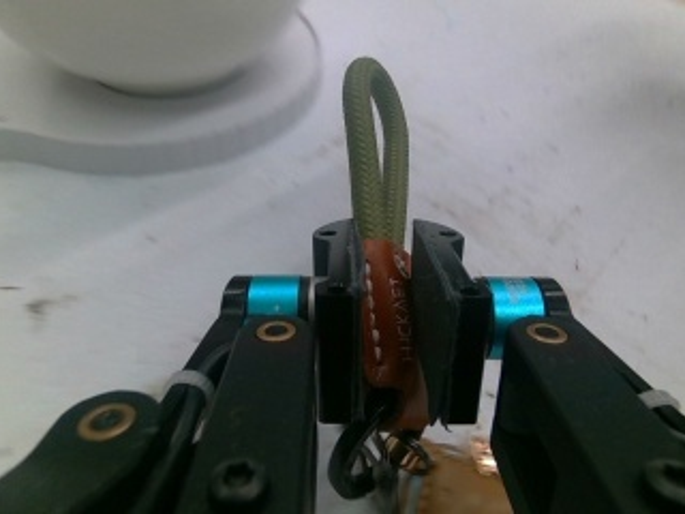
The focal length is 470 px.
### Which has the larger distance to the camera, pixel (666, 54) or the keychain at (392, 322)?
pixel (666, 54)

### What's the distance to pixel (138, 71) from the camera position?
17.1 cm

